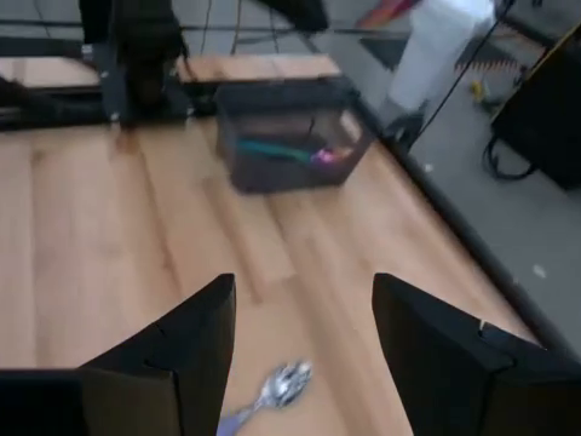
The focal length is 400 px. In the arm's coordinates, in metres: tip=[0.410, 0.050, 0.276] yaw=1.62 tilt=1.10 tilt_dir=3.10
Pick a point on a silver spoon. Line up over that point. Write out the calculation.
Silver spoon: pixel (285, 383)
Going straight down, the gripper lands: below the image
Error right in the image ≈ 0.048 m
Error up in the image ≈ 0.072 m
Image right, in the arm's axes = (cos(yaw), sin(yaw)) = (cos(1.62), sin(1.62)) = (-0.049, 0.999)
Image up, in the arm's axes = (-sin(yaw), cos(yaw)) = (-0.999, -0.049)
Move = error right × image right + error up × image up = 0.048 × (-0.049, 0.999) + 0.072 × (-0.999, -0.049) = (-0.074, 0.044) m
New position = tip + move = (0.410, 0.050) + (-0.074, 0.044) = (0.336, 0.094) m
Length of the move = √((-0.074)² + 0.044²) = 0.086 m
Lined up before moving (within 0.02 m)? 0.086 ≥ 0.02, so no
